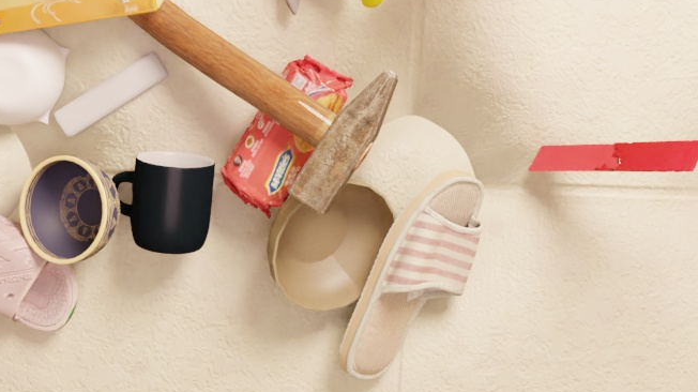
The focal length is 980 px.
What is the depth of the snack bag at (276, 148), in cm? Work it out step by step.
Edges: (326, 65), (243, 200)
Real size ≈ 17.2 cm
Size in pixels = √((326 - 243)² + (200 - 65)²) = 158 px
Depth = focal length × real size / size in pixels = 980 × 17.2 / 158 = 106.7 cm
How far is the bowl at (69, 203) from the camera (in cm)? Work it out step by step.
Edges: (67, 155), (67, 265)
Real size ≈ 11.8 cm
Size in pixels = 265 - 155 = 110 px
Depth = focal length × real size / size in pixels = 980 × 11.8 / 110 = 105.1 cm
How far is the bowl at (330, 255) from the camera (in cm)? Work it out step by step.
Edges: (347, 184), (347, 307)
Real size ≈ 13.4 cm
Size in pixels = 307 - 184 = 123 px
Depth = focal length × real size / size in pixels = 980 × 13.4 / 123 = 106.8 cm
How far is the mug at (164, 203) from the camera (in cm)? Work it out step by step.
Edges: (163, 151), (164, 254)
Real size ≈ 11.1 cm
Size in pixels = √((164 - 163)² + (254 - 151)²) = 103 px
Depth = focal length × real size / size in pixels = 980 × 11.1 / 103 = 105.6 cm
